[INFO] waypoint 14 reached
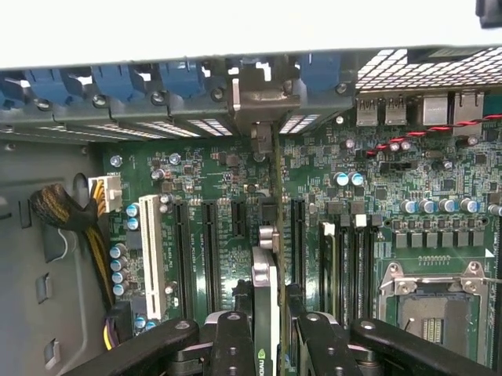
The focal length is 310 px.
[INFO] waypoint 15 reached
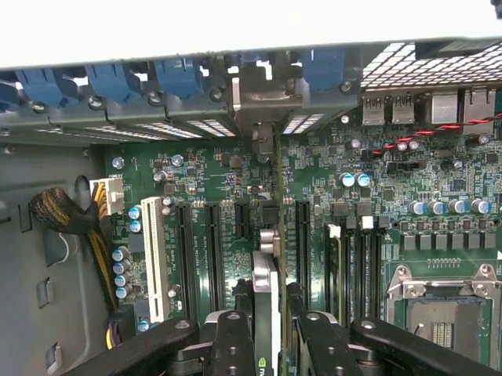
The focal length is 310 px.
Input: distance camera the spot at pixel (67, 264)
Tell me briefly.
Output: 184 mm, roughly.
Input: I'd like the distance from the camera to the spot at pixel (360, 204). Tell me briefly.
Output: About 207 mm from the camera.
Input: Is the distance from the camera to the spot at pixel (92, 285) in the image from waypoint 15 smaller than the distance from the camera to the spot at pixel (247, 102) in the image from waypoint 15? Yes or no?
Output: No.
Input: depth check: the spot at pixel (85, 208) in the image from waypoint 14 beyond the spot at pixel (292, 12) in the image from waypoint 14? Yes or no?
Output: Yes.
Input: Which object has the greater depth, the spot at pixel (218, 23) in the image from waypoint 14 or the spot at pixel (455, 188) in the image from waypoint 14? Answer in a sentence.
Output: My answer is the spot at pixel (455, 188) in the image from waypoint 14.
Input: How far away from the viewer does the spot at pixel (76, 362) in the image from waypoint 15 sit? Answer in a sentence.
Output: It's roughly 189 mm from the lens.
